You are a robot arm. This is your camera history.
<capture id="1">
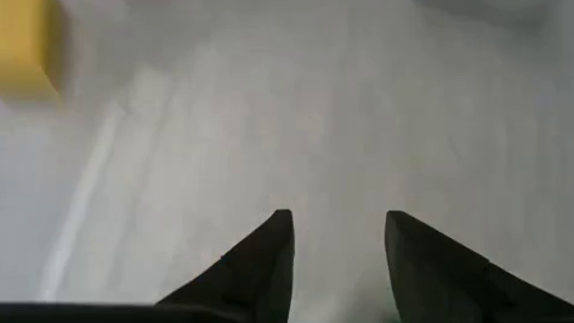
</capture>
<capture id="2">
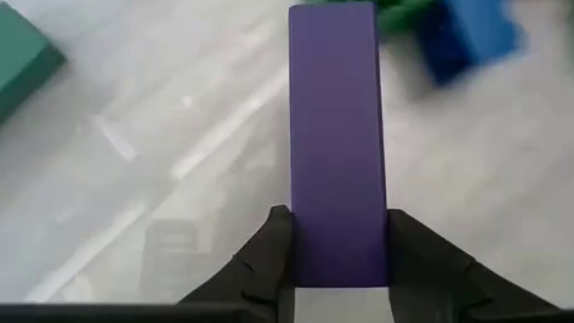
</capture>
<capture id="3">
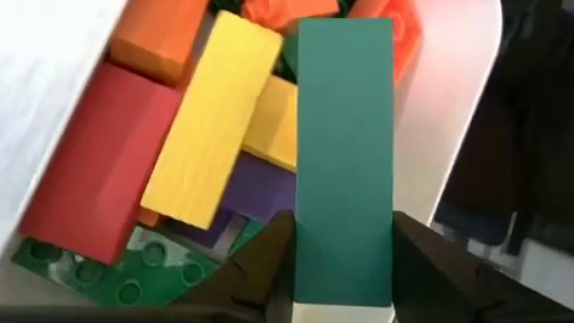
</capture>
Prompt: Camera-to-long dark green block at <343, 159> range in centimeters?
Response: 9.8 centimetres.

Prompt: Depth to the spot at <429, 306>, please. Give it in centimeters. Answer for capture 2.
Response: 6.9 centimetres.

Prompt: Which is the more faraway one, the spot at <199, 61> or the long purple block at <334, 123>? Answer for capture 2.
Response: The spot at <199, 61>.

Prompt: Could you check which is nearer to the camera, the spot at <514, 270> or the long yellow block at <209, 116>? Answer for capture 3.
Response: The long yellow block at <209, 116>.

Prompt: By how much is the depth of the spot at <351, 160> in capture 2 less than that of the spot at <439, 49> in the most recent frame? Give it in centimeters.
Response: 9.5 centimetres.

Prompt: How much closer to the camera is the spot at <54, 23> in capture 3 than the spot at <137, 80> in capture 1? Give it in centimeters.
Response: 8.6 centimetres.

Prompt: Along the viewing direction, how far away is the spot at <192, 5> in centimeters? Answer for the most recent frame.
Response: 13.2 centimetres.

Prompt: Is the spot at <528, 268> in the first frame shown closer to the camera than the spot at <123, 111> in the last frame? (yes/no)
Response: No.

